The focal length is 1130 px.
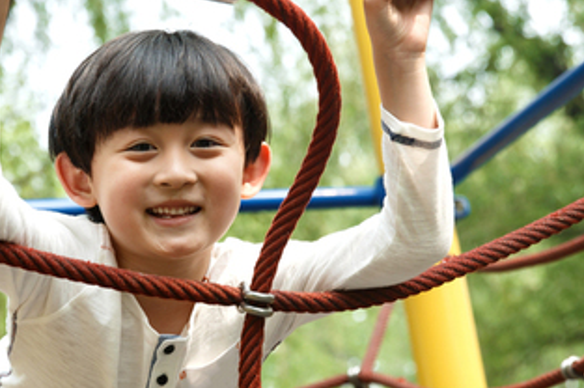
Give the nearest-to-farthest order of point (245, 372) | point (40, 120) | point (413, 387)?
point (245, 372)
point (413, 387)
point (40, 120)

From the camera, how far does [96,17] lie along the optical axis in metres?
4.84

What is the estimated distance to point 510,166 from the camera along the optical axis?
5.92 m

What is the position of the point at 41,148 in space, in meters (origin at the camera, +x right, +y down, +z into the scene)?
(-1.13, -0.21, 5.04)

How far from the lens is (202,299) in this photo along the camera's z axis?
0.89m

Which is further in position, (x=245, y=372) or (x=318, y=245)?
(x=318, y=245)

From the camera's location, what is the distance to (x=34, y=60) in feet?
16.2

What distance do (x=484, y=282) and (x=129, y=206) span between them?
18.6ft

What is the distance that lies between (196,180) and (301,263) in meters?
0.16

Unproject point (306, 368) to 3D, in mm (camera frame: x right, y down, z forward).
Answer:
(110, 1294, 8371)

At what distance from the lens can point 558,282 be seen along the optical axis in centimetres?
608

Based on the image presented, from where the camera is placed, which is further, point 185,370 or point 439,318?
point 439,318

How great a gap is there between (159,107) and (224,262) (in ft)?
0.76

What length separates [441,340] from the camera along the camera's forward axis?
193cm

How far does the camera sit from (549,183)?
19.3 ft

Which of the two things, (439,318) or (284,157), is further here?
(284,157)

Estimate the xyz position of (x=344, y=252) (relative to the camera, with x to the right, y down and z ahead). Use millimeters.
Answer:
(49, 56, 1075)

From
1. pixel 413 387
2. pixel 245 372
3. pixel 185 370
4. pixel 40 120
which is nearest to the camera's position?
pixel 245 372

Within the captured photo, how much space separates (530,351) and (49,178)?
2804 mm

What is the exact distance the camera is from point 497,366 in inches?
244

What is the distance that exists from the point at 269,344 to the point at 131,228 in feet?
0.79

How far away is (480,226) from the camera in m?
5.85

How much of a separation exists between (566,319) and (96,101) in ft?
17.4
